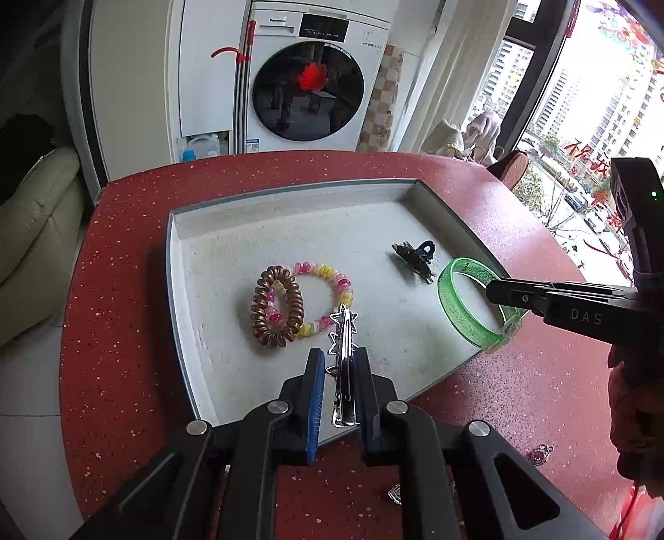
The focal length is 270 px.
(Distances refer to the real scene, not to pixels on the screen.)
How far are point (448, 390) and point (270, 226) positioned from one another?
0.218m

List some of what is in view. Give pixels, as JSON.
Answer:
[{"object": "silver star hair clip", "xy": [344, 337]}]

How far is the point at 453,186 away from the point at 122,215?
49.6 cm

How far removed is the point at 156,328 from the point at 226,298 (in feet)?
0.209

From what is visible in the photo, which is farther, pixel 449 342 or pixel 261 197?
pixel 261 197

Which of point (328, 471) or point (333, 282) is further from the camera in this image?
point (333, 282)

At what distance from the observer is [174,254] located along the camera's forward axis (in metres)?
0.191

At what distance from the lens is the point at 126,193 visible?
263 millimetres

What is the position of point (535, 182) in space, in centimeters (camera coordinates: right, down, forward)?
(325.9, -149.2, 320.4)

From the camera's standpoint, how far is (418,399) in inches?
6.74

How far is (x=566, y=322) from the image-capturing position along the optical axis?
0.103 metres

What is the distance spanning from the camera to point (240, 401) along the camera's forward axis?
5.85 inches

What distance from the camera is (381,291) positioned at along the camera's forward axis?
0.739ft

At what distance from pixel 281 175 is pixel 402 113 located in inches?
52.32

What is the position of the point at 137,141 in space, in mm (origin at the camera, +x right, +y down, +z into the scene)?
(-620, -421, 602)

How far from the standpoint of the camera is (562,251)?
1.247 ft

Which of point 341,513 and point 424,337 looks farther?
point 424,337

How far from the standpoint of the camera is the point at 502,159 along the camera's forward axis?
0.724 meters
